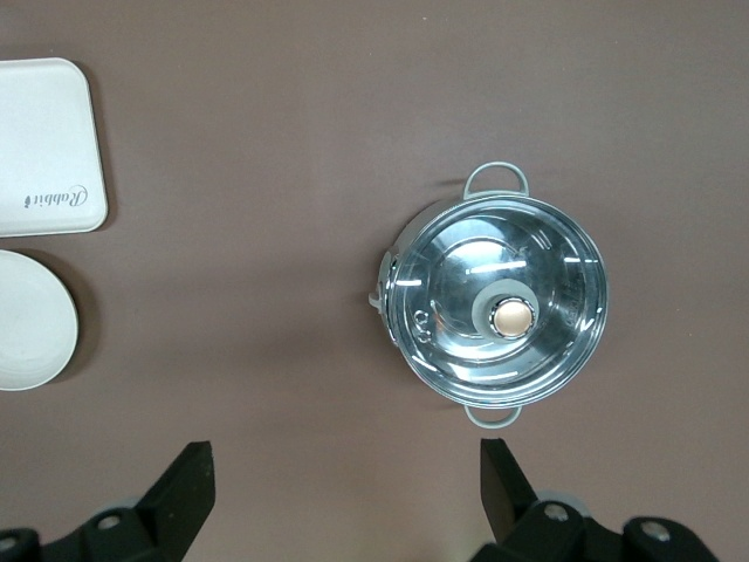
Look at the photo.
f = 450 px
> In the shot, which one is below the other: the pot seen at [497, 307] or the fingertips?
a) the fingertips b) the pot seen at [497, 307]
a)
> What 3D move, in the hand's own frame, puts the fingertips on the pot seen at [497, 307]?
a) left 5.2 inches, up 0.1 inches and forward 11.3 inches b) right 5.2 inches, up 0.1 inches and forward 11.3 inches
b)
